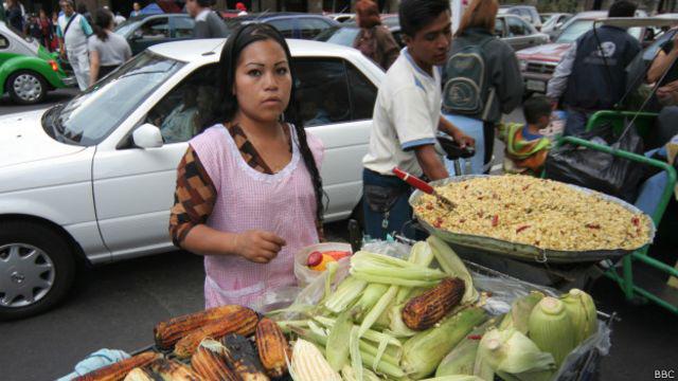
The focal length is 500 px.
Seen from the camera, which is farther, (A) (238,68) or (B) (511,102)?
(B) (511,102)

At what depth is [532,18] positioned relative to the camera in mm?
16578

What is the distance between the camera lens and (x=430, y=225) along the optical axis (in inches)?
75.4

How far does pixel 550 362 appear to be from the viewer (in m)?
1.27

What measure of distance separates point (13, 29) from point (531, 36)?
40.3 feet

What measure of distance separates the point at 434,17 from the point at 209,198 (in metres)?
1.49

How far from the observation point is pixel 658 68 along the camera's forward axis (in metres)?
4.66

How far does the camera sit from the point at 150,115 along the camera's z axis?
3.73 metres

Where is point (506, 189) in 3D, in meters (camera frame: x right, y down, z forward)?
(0.79, 0.00, 2.33)

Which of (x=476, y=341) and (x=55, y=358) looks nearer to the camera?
(x=476, y=341)

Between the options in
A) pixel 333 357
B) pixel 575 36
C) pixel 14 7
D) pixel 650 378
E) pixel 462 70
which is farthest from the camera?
pixel 14 7

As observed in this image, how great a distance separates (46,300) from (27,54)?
8828mm

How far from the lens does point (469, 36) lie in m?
3.94

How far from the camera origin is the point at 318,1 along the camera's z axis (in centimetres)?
3097

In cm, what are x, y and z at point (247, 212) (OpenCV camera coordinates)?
(-33, 8, 180)

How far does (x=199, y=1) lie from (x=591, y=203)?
18.9ft

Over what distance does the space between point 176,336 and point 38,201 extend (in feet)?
8.34

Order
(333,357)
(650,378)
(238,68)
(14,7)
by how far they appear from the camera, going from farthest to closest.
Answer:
(14,7) > (650,378) > (238,68) > (333,357)

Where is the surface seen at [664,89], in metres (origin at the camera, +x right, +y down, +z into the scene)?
(2.93, -0.91, 4.47)

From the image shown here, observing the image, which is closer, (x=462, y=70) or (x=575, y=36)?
(x=462, y=70)

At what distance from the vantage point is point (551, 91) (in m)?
5.42

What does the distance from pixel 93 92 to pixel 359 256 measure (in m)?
3.46

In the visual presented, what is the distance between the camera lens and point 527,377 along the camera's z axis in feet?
4.17
